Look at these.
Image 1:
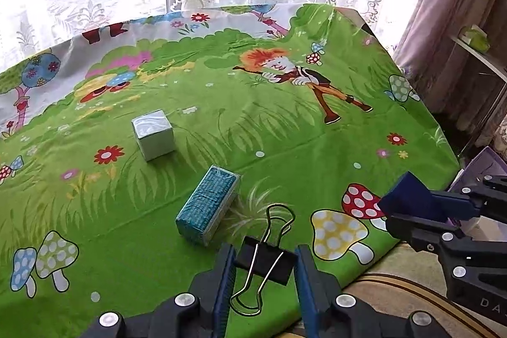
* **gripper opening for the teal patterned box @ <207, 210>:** 3.4 cm
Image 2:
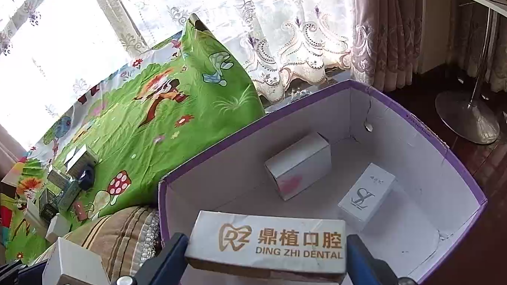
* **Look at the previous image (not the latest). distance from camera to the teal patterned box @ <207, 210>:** 21.3 cm
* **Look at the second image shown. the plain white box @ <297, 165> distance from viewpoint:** 29.2 cm
